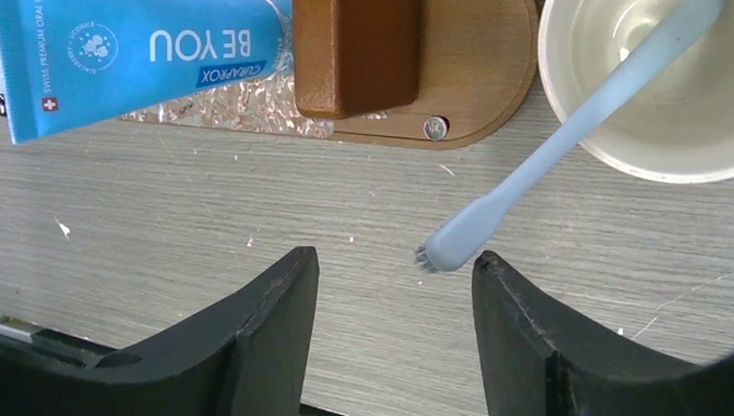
whether point (232,225) is farther from the viewer than point (417,201) Yes.
How far apart are point (232,225) and point (608,180) in real space, point to point? Tell me briefly. The direct distance between point (232,225) and point (608,180) works out to 24.1 centimetres.
How far is point (175,154) from me, looking through this camera? Tell me briefly. Measured from the camera, point (175,154) is 38.1 centimetres away.
If you stretched a string from point (417,201) straight to point (175,154), how long would it be? Tell me briefly. Between point (417,201) and point (175,154), the distance is 18.1 centimetres.
Tell which is farther away: point (110,224) or point (608,180). Tell me briefly. Comparing how far point (110,224) and point (608,180) are from the camera, the farther is point (110,224).
